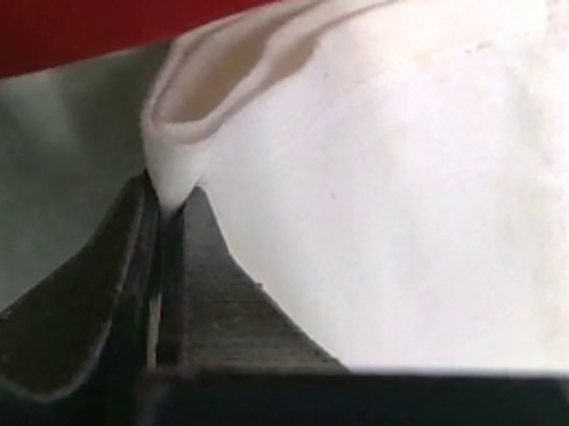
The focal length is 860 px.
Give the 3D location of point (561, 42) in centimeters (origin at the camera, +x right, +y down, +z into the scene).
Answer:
(6.6, -4.1, 20.9)

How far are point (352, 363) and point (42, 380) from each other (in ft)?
0.528

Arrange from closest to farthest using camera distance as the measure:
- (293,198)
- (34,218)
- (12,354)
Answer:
(12,354), (34,218), (293,198)

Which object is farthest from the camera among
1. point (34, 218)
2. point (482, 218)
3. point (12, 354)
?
point (482, 218)

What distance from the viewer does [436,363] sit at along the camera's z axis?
23.8 centimetres

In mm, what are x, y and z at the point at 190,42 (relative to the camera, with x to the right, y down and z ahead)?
(-19, -35, 171)

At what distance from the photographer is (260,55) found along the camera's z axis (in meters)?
0.177

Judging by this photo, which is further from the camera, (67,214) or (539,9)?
(539,9)

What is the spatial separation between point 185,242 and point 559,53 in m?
0.132

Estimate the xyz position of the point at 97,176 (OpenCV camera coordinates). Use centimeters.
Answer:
(-3.9, -0.8, 17.6)

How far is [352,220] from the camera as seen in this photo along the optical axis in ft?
0.677

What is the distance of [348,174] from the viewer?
0.656ft

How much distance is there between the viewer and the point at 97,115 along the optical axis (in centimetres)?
17.0

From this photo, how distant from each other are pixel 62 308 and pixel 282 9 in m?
0.103

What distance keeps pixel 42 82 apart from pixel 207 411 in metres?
0.140

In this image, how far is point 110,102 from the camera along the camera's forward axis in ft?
0.559

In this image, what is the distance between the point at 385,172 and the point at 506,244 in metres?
0.046

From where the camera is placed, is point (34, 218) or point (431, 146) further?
point (431, 146)

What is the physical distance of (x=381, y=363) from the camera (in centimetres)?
23.0

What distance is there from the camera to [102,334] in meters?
0.083

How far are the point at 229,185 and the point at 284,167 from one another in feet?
0.044

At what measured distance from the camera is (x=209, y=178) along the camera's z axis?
18.3cm
